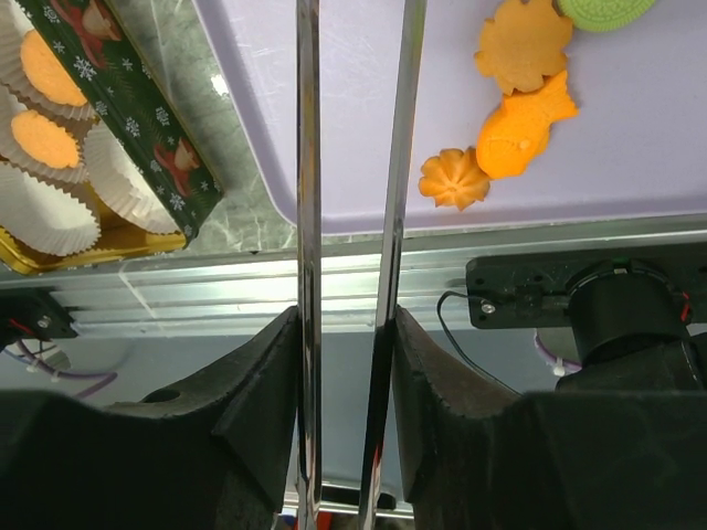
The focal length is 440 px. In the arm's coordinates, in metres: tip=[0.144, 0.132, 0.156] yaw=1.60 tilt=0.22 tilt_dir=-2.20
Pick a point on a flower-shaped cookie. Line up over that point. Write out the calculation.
Flower-shaped cookie: pixel (453, 179)
Spot straight below the gripper: (399, 127)
Error right in the image ~ 0.034 m
Error up in the image ~ -0.025 m
Image right, in the arm's axes = (cos(yaw), sin(yaw)) = (cos(1.60), sin(1.60)) = (-0.029, 1.000)
Image up, in the arm's axes = (-sin(yaw), cos(yaw)) = (-1.000, -0.029)
Move = error right * image right + error up * image up = 0.034 * (-0.029, 1.000) + (-0.025) * (-1.000, -0.029) = (0.024, 0.035) m
Goal = tip + move = (0.144, 0.132) + (0.024, 0.035) = (0.168, 0.167) m
Distance to move = sqrt(0.024**2 + 0.035**2) = 0.042 m
Lined up already (within 0.02 m)? 0.042 >= 0.02, so no
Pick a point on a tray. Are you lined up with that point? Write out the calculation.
Tray: pixel (630, 159)
Spot straight below the gripper: (399, 127)
Error right in the image ~ 0.133 m
Error up in the image ~ -0.010 m
Image right, in the arm's axes = (cos(yaw), sin(yaw)) = (cos(1.60), sin(1.60)) = (-0.029, 1.000)
Image up, in the arm's axes = (-sin(yaw), cos(yaw)) = (-1.000, -0.029)
Move = error right * image right + error up * image up = 0.133 * (-0.029, 1.000) + (-0.010) * (-1.000, -0.029) = (0.006, 0.133) m
Goal = tip + move = (0.144, 0.132) + (0.006, 0.133) = (0.150, 0.265) m
Distance to move = sqrt(0.006**2 + 0.133**2) = 0.133 m
Lined up (within 0.02 m)? 0.133 >= 0.02, so no
